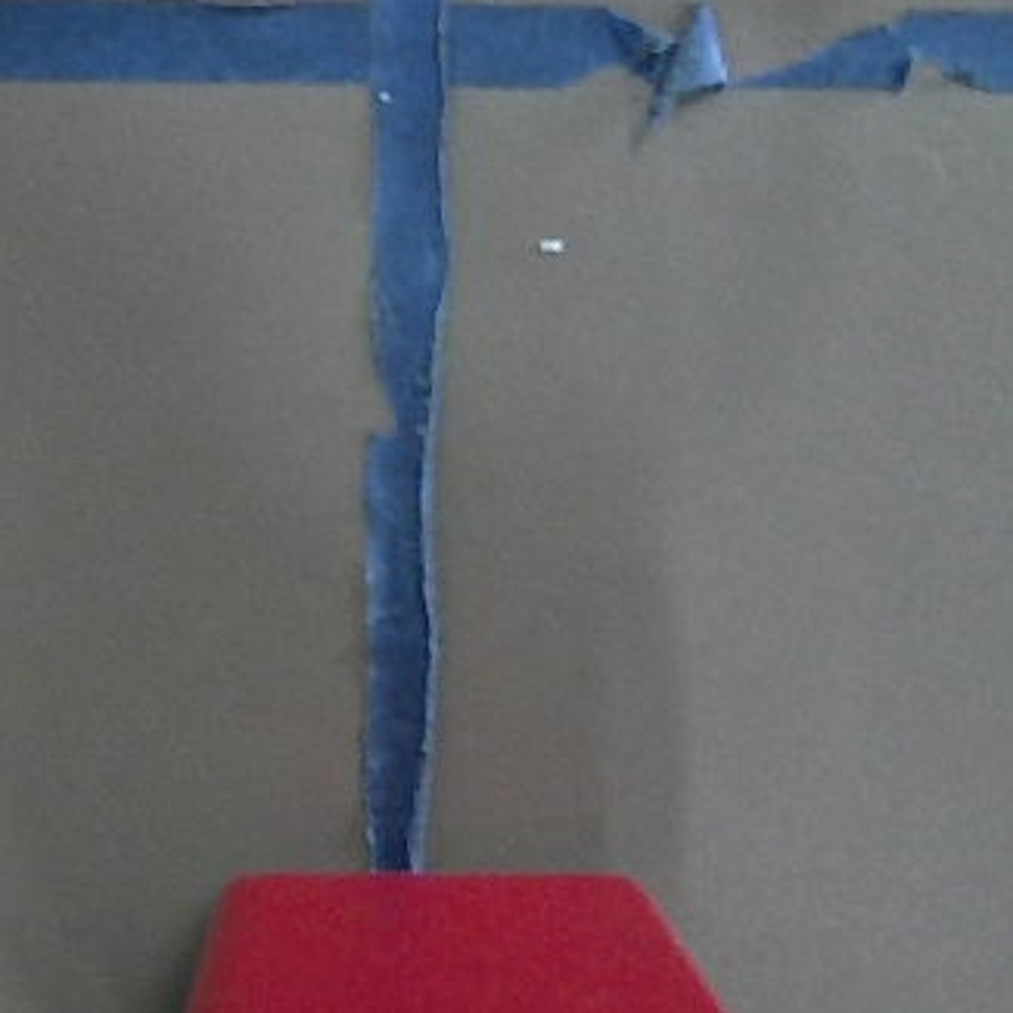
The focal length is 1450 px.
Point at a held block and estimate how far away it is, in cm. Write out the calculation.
Location: (464, 992)
Endpoints: (191, 1002), (719, 1002)
Span in the image = 719 - 191 = 528 px
Real span ≈ 5.0 cm
Distance = focal length · real span / span in the image = 1450 · 5.0 / 528 = 13.7 cm
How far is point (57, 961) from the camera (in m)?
0.18
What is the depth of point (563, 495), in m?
0.18
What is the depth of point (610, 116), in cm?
17.7
